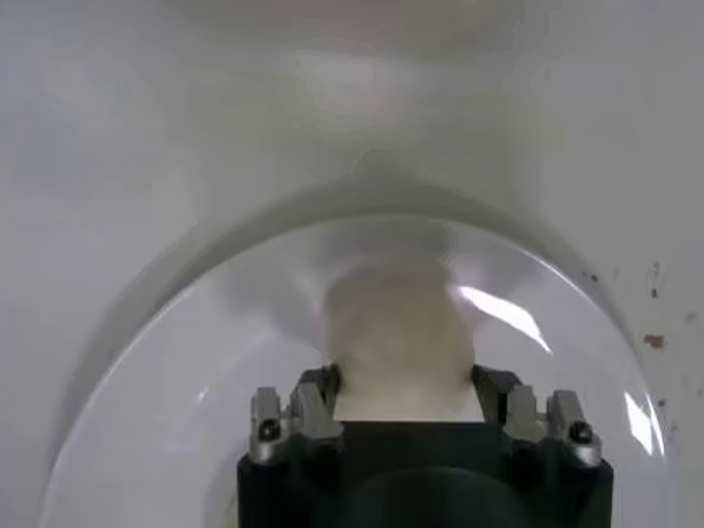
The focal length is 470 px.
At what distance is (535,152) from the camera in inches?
10.55

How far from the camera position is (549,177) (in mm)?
269

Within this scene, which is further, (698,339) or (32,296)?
(698,339)

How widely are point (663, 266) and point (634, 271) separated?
21mm

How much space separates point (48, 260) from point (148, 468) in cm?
10.9

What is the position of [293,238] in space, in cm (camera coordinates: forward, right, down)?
(22.5, -2.7, -1.2)

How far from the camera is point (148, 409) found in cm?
22.1

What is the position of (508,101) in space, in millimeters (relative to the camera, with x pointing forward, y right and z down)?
(266, 91, -94)

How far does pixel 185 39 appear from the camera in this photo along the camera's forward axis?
0.796ft

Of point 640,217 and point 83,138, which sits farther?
point 640,217

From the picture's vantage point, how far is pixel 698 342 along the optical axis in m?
0.282

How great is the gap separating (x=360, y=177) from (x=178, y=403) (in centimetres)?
14.4

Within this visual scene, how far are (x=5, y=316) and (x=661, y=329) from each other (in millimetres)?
358

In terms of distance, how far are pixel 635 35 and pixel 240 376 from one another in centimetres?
30.8

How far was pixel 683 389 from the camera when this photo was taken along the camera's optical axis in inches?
11.00

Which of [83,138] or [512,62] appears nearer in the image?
[83,138]

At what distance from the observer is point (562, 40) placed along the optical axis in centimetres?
27.2

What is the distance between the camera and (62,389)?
9.10 inches

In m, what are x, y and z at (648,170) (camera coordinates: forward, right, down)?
(0.279, 0.185, -0.059)

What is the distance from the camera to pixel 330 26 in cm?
25.2
